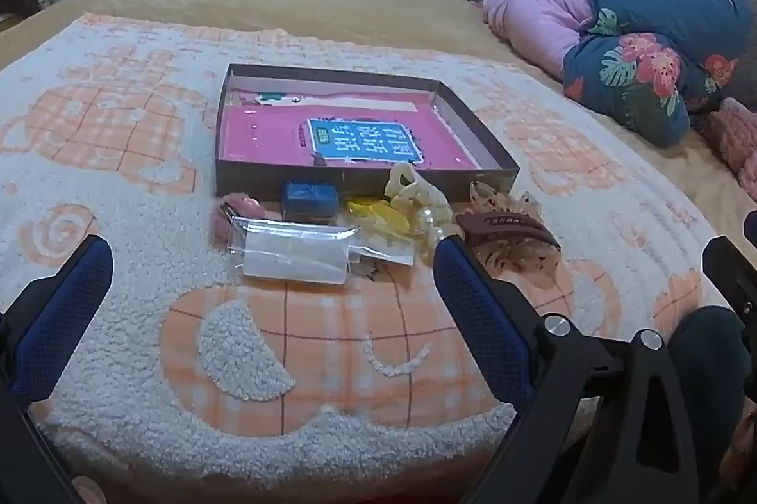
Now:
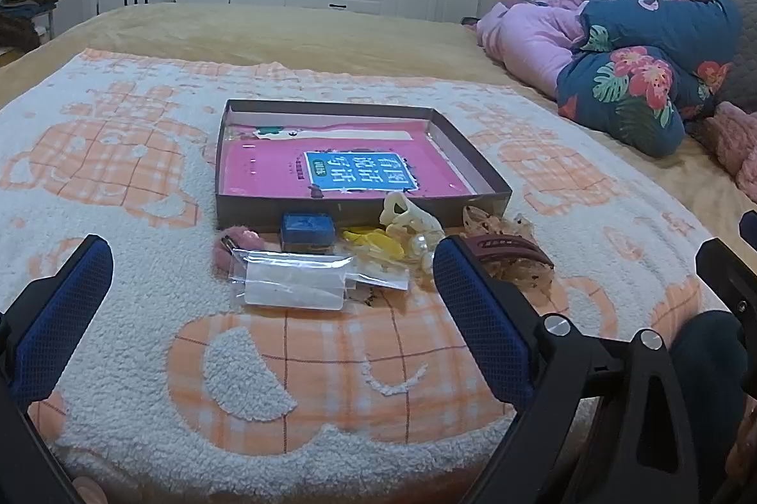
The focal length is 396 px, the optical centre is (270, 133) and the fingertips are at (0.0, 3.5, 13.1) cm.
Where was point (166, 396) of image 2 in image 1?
[159, 372]
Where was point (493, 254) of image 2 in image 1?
[499, 232]
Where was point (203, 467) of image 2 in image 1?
[196, 449]
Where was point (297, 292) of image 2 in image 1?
[298, 265]
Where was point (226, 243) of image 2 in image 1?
[225, 211]
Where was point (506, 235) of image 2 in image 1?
[512, 213]
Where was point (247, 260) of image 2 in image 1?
[247, 229]
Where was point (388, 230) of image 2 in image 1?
[393, 202]
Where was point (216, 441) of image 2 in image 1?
[210, 421]
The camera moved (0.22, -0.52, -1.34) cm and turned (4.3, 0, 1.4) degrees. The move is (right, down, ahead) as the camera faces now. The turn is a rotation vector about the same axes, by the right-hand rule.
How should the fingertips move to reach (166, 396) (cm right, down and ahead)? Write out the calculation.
Same point in image 1: (159, 372)
Lens distortion: too large to triangulate
Estimated depth: about 19.4 cm
Right of the camera: about -6.2 cm
Down from the camera: about 15.8 cm
Offset = (right, down, depth) - fingertips = (-6.2, 15.8, 19.4) - (0.0, 3.5, 13.1) = (-6.2, 12.3, 6.3) cm
Would closing now pinch that exact spot? no
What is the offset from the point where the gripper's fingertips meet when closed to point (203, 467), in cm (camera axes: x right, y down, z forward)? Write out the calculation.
Same point in image 1: (196, 449)
Lens distortion: too large to triangulate
Estimated depth: about 15.9 cm
Right of the camera: about -3.7 cm
Down from the camera: about 18.7 cm
Offset = (right, down, depth) - fingertips = (-3.7, 18.7, 15.9) - (0.0, 3.5, 13.1) = (-3.7, 15.2, 2.8) cm
Would closing now pinch that exact spot? no
